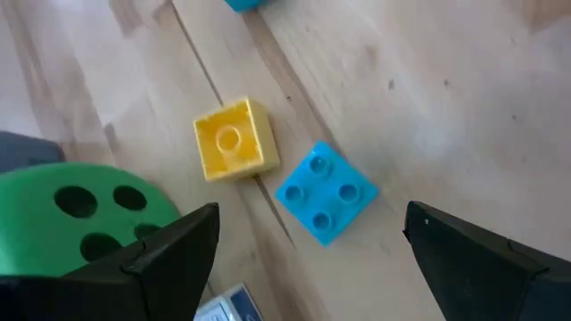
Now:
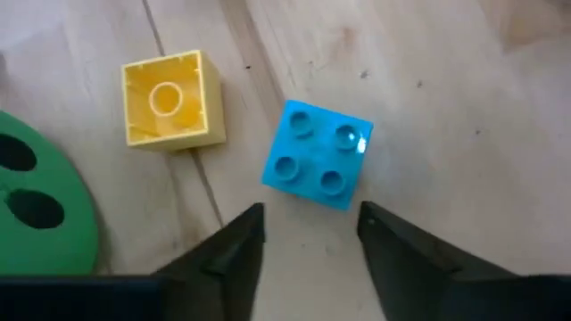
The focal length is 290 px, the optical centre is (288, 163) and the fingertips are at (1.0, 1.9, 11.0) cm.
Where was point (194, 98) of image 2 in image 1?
[249, 135]
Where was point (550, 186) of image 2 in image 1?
out of view
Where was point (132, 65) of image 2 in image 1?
[200, 119]
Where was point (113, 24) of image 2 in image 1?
[180, 85]
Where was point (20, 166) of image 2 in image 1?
[136, 206]
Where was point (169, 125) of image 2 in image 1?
[234, 160]
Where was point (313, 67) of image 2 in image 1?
[344, 87]
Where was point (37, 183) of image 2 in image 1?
[149, 217]
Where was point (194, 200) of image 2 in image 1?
[262, 217]
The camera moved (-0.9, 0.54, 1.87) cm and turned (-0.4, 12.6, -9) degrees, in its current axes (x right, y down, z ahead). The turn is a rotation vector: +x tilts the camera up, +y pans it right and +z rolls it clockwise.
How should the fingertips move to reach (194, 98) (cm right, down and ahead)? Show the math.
Same point in image 1: (249, 135)
Lens distortion: small
With the camera's turn undone = (249, 135) rotated by (0.4, -12.6, 9) degrees = (187, 120)
Shift in y = 120 - 98 = 22 px
Pixels from centre = 120 - 163 = -43 px
Depth = (focal length · move down - pixels from centre · move ahead) / shift = (290 · 0.54 - (-43) · 1.87) / 22 = (156.6 - (-80.41)) / 22 = 237.01 / 22 = 10.8 cm
Right of the camera = (x - centre x) · depth / focal length = (194 - 288) · 10.8 / 290 = -3.5 cm
Down from the camera = (y - centre y) · depth / focal length = (98 - 163) · 10.8 / 290 = -2.4 cm
From the fingertips = (right, down, depth) - fingertips = (-3.5, -2.4, 10.8) - (1.0, 1.9, 11.0) = (-4.5, -4.3, -0.2) cm
Between the fingers? no
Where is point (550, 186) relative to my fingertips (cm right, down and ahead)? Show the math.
Same point in image 1: out of view, so can't triangulate
Estimated depth ≈ 10.4 cm
Right of the camera = (x - centre x) · depth / focal length = (550 - 288) · 10.4 / 290 = 9.4 cm
Down from the camera = (y - centre y) · depth / focal length = (186 - 163) · 10.4 / 290 = 0.8 cm
From the fingertips = (right, down, depth) - fingertips = (9.4, 0.8, 10.4) - (1.0, 1.9, 11.0) = (8.4, -1.1, -0.6) cm
Between the fingers? no
